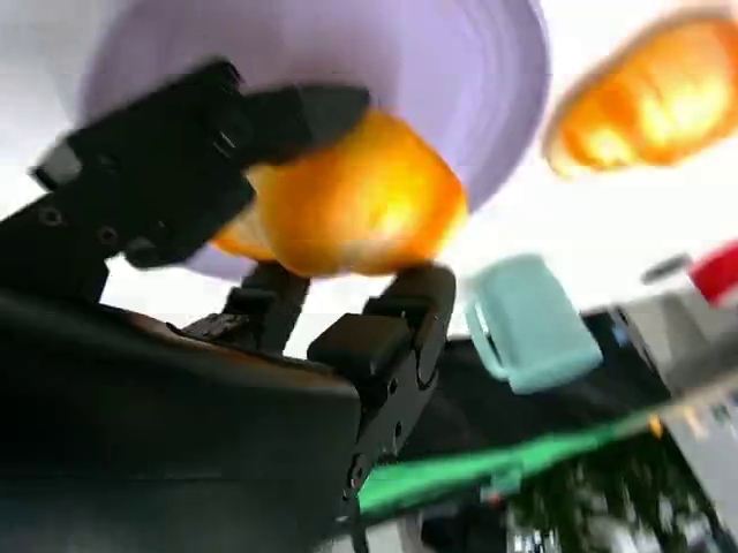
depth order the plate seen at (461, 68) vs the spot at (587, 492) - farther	The spot at (587, 492)
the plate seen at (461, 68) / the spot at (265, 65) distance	8.6cm
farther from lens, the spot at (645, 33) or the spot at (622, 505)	The spot at (622, 505)
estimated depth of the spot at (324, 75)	18.7cm
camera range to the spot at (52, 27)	14.4cm
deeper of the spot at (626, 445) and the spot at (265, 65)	The spot at (626, 445)
